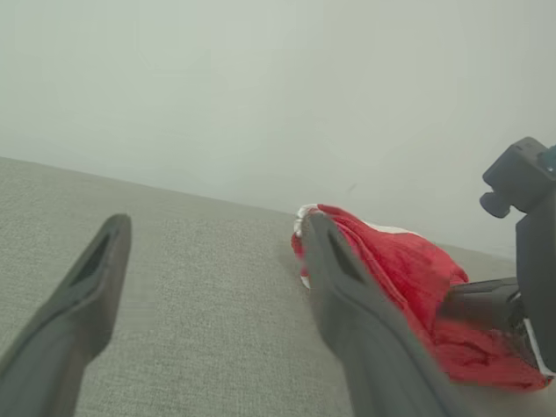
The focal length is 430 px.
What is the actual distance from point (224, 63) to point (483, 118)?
1.283 ft

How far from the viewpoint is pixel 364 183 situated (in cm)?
68.6

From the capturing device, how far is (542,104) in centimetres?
67.3

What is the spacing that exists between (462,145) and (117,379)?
615 millimetres

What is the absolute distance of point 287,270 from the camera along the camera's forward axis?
14.86 inches

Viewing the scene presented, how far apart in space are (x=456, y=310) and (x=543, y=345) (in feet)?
0.32

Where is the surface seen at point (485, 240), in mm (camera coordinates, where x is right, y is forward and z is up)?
(344, 758, -55)

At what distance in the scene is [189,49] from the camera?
567 mm

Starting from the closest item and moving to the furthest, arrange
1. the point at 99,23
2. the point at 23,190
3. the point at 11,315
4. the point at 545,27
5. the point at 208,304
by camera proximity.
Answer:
the point at 11,315 < the point at 208,304 < the point at 23,190 < the point at 99,23 < the point at 545,27

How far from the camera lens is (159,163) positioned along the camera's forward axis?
0.62 metres

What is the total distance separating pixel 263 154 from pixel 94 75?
0.887 feet

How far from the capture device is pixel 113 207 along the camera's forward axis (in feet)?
1.30

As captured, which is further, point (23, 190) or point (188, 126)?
point (188, 126)

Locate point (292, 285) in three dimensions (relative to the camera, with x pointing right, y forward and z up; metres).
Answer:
(0.012, 0.359, -0.065)

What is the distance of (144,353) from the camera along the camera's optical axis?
249mm

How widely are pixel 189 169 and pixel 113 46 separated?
0.20 meters

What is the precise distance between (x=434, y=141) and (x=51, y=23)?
574 millimetres

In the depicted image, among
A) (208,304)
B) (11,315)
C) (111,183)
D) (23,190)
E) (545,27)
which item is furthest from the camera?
(545,27)

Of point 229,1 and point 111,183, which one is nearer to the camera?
point 111,183

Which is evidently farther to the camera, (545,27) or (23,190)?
(545,27)

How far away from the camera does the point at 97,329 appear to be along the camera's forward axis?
3.07 inches

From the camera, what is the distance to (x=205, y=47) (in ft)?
1.87

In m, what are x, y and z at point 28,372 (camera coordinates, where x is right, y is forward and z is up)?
(-0.038, 0.058, -0.025)
